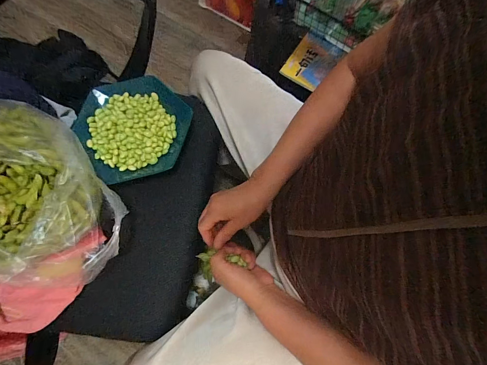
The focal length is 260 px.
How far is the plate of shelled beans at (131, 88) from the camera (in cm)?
45.9
